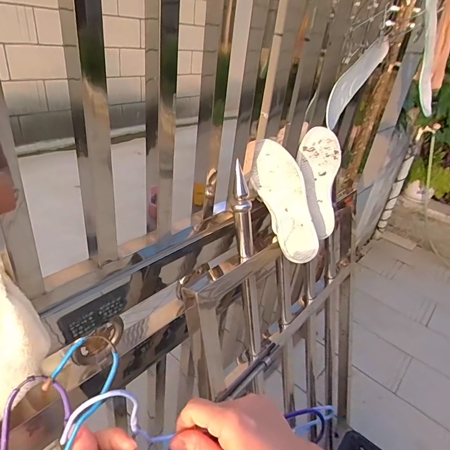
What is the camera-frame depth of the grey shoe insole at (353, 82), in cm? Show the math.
Opposite edges: (387, 36), (325, 122)
Real span across the view ≈ 24.7 cm
Apparent span = √((387 - 325)² + (122 - 36)²) = 106 px
Focal length ≈ 330 px
Depth = focal length × real span / apparent span = 330 × 24.7 / 106 = 76.9 cm
